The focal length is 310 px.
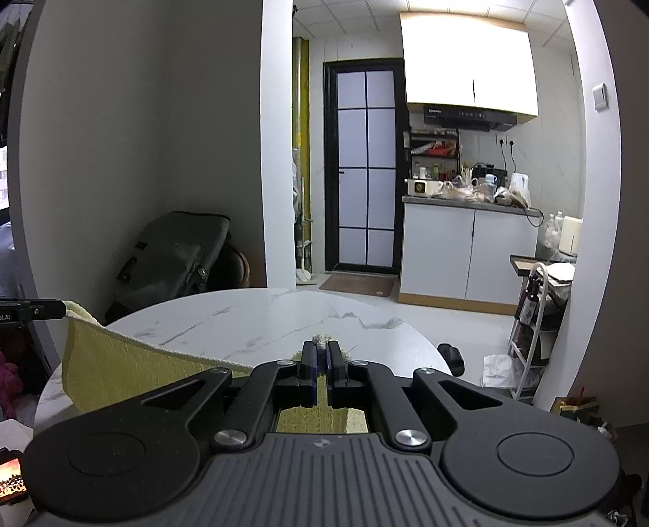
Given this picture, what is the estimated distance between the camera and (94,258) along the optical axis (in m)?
0.818

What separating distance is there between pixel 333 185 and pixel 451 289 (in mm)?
1368

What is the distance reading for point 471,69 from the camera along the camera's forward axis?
165.4 cm

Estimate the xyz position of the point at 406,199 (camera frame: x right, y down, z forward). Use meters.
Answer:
(0.549, -0.437, 1.992)

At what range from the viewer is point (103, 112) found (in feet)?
2.452

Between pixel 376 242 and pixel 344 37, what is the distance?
6.382ft

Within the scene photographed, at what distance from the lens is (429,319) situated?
1.978m

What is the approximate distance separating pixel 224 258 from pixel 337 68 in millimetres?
2267

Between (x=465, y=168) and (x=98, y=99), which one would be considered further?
(x=465, y=168)

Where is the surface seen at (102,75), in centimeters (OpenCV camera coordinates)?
(-75.8, -65.7, 68.9)

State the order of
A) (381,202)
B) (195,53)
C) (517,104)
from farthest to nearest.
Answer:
(381,202)
(517,104)
(195,53)

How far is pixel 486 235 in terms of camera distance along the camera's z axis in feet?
6.115

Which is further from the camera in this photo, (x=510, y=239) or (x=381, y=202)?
(x=381, y=202)

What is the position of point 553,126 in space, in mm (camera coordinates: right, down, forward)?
(1906, -1172, 1831)

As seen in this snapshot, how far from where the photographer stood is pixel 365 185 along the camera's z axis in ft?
8.562

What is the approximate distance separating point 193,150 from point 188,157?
3.5cm

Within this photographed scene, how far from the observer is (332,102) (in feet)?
8.068

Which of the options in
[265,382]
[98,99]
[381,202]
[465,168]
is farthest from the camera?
[381,202]

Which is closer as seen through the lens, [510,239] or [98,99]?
[98,99]

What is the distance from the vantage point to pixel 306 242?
279.9cm

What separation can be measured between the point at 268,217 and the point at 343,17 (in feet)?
6.701

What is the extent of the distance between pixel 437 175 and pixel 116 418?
8.024 feet

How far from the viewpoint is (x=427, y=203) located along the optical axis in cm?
194.8
